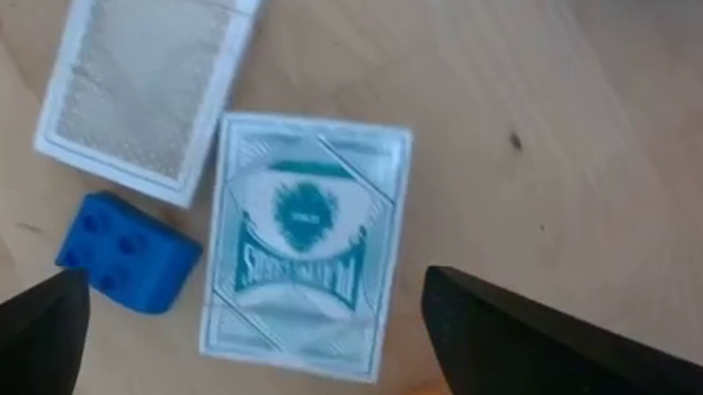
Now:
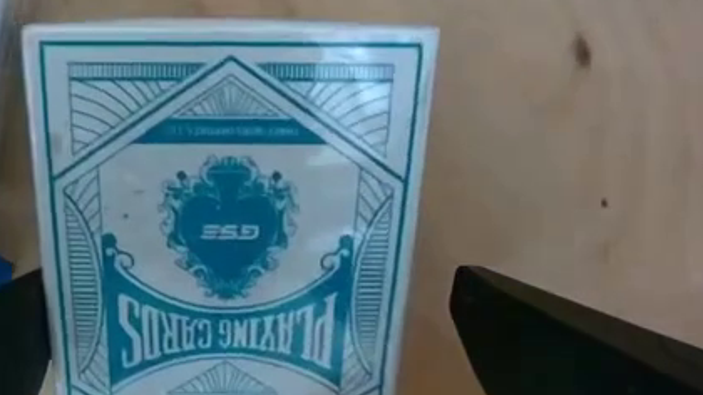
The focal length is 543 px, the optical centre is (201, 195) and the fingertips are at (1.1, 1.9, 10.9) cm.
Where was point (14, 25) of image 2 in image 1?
[222, 121]
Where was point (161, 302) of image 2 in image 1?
[266, 249]
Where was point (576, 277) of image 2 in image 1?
[526, 272]
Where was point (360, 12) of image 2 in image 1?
[389, 120]
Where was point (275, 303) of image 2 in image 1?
[324, 258]
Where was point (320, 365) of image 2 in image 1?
[345, 297]
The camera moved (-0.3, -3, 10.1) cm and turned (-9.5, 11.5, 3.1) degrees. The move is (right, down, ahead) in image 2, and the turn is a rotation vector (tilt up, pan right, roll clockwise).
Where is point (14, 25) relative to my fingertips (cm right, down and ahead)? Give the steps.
In image 1: (222, 121)
Lens distortion: small
With the camera's turn undone = (222, 121) rotated by (9.5, -11.5, -3.1) degrees = (104, 26)
Shift in x = 104 − 14 = 90 px
Pixels from centre = 104 − 201 = -97 px
Depth = (focal length × move right − pixels from centre × move ahead) ÷ shift = (543 × (-0.3) − (-97) × 10.1) ÷ 90 = (-162.9 − (-979.7)) ÷ 90 = 816.8 ÷ 90 = 9.1 cm
Right of the camera = (x − centre x) × depth ÷ focal length = (14 − 201) × 9.1 ÷ 543 = -3.1 cm
Down from the camera = (y − centre y) × depth ÷ focal length = (25 − 195) × 9.1 ÷ 543 = -2.8 cm
Offset = (right, down, depth) − fingertips = (-3.1, -2.8, 9.1) − (1.1, 1.9, 10.9) = (-4.2, -4.7, -1.8) cm
Would the fingertips close on that exact spot? no
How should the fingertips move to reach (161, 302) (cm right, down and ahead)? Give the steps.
In image 1: (266, 249)
Lens distortion: small
With the camera's turn undone = (266, 249) rotated by (9.5, -11.5, -3.1) degrees = (157, 158)
Shift in y = 158 − 302 = -144 px
Pixels from centre = 158 − 195 = -37 px
Depth = (focal length × move down − pixels from centre × move ahead) ÷ shift = (543 × (-3) − (-37) × 10.1) ÷ (-144) = (-1629 − (-373.7)) ÷ (-144) = -1255.3 ÷ (-144) = 8.7 cm
Right of the camera = (x − centre x) × depth ÷ focal length = (161 − 201) × 8.7 ÷ 543 = -0.6 cm
Down from the camera = (y − centre y) × depth ÷ focal length = (302 − 195) × 8.7 ÷ 543 = 1.7 cm
Offset = (right, down, depth) − fingertips = (-0.6, 1.7, 8.7) − (1.1, 1.9, 10.9) = (-1.7, -0.2, -2.2) cm
Would the fingertips close on that exact spot? yes
